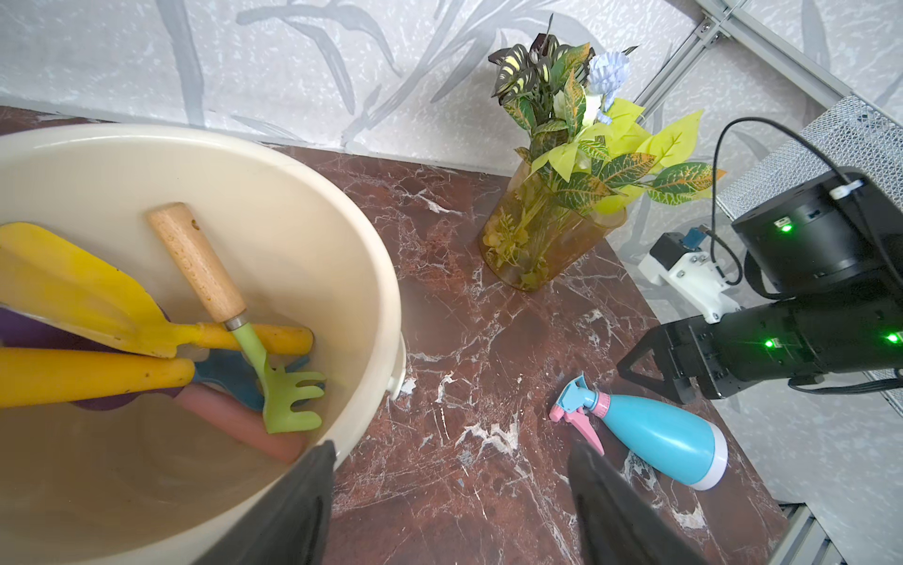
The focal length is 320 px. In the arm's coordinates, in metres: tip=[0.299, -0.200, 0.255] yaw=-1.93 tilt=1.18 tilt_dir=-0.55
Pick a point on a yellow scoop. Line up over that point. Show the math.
Yellow scoop: at (99, 312)
Where the gripper would land: (329, 517)
Gap right in the image ≈ -0.157 m
Gap up in the image ≈ 0.077 m
Image right, in the arm's axes = (cos(yaw), sin(yaw)) = (cos(-1.93), sin(-1.93)) = (-0.352, -0.936)
Image up, in the arm's axes = (-sin(yaw), cos(yaw)) = (0.936, -0.352)
Move = gap right × image right + gap up × image up = -0.157 × (-0.352, -0.936) + 0.077 × (0.936, -0.352) = (0.127, 0.120) m
New position = tip + move = (0.299, -0.200) + (0.127, 0.120) = (0.426, -0.080) m
Distance to move = √(0.127² + 0.120²) = 0.175 m
Lined up to begin with (within 0.02 m)? 0.175 ≥ 0.02, so no
